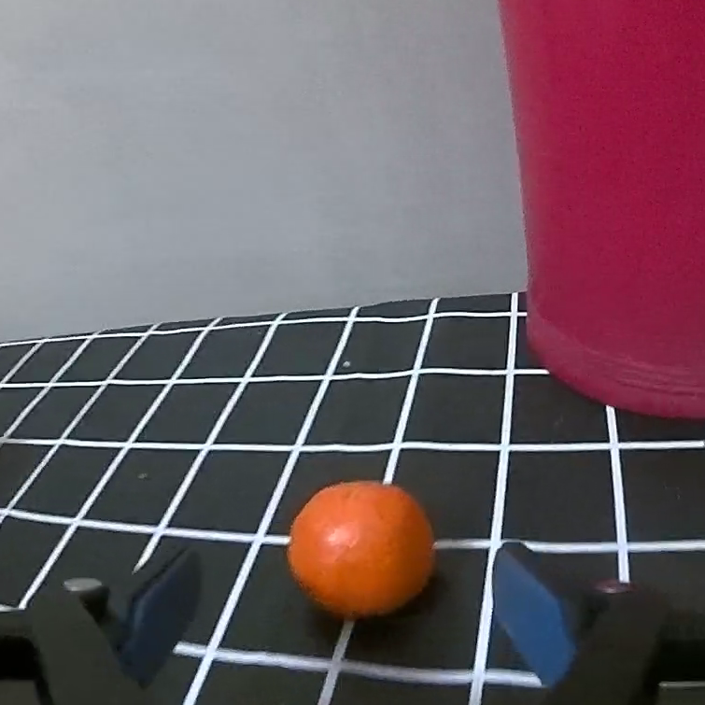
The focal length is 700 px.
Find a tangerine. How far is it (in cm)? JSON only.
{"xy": [359, 542], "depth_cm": 17.5}
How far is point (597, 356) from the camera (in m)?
0.241
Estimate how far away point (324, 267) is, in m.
0.377
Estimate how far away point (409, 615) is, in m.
0.189
